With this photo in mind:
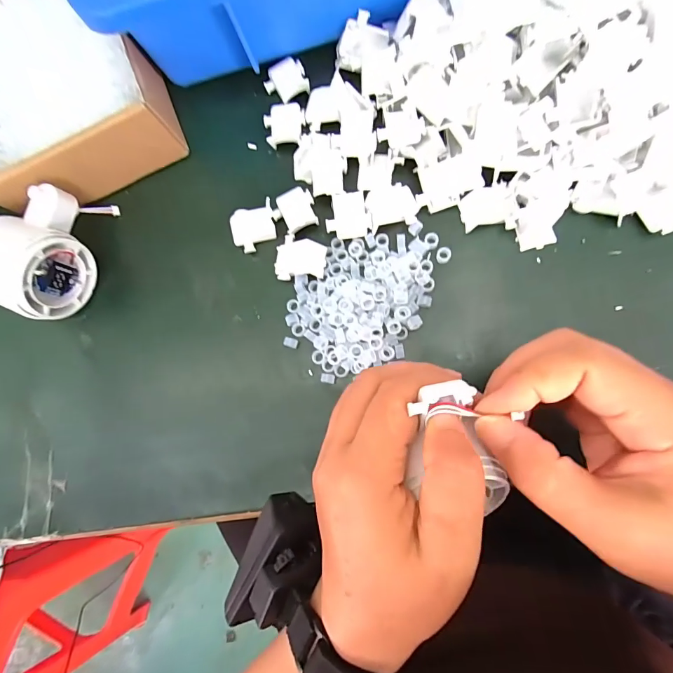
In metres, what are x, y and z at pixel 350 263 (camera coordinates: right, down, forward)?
(0.009, -0.048, 0.254)

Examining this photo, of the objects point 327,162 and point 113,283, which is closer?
point 327,162

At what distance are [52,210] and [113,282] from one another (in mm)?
61

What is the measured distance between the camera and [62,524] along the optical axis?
25.9 centimetres

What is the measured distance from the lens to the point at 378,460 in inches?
6.23

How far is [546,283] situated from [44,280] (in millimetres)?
317

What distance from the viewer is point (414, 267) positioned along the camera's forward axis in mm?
245

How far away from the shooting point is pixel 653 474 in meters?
0.143

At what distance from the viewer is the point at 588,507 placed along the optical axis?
5.69 inches

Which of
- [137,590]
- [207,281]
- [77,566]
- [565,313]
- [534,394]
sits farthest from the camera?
[137,590]

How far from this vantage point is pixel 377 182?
0.836 feet

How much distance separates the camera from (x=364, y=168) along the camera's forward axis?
259mm

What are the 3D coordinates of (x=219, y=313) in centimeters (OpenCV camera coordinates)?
(-8.1, -1.6, 26.9)

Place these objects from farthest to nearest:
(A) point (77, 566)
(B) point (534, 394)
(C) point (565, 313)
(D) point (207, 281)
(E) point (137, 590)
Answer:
(E) point (137, 590)
(A) point (77, 566)
(D) point (207, 281)
(C) point (565, 313)
(B) point (534, 394)

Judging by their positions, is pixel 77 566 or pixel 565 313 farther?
pixel 77 566

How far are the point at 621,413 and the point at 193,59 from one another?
0.312 m

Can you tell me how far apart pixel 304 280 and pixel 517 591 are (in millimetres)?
284

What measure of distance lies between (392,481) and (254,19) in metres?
0.292

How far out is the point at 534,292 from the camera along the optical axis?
24.0cm

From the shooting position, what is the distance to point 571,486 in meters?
0.147

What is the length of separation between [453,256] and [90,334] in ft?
0.857

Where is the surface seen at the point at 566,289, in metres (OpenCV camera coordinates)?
(0.141, -0.029, 0.238)

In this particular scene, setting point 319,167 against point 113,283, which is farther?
point 113,283
